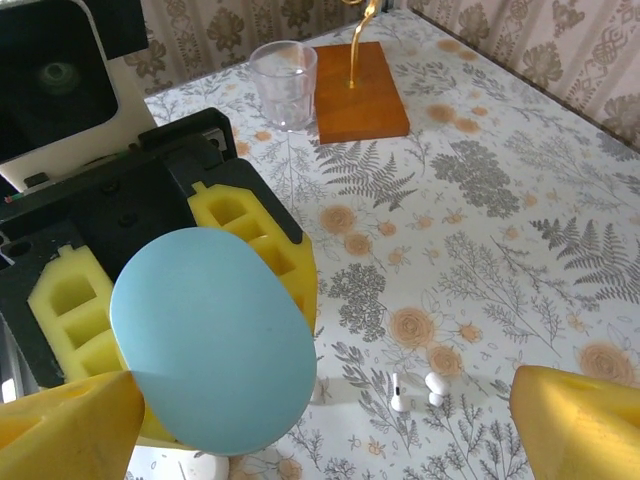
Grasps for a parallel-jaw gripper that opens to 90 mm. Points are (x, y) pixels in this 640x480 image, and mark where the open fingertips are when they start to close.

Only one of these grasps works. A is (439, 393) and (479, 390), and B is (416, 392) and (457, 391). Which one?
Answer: B

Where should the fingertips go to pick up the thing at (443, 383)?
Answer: [[414, 392], [459, 388]]

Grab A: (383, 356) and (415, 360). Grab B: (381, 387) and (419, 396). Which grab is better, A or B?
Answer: B

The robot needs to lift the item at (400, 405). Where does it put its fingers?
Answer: [[383, 395], [416, 398]]

